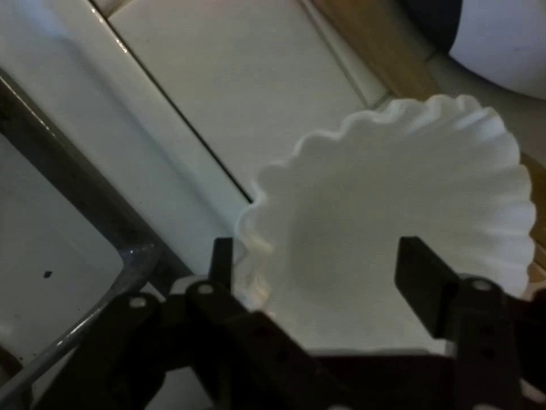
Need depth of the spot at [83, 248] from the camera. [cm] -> 21.5 cm
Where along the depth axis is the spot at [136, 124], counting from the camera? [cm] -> 18.9 cm
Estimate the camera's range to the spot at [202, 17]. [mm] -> 190 mm
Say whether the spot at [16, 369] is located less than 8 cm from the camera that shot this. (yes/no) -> no
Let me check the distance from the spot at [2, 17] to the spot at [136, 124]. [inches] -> 2.6 in
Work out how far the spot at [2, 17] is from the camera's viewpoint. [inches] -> 6.4 in
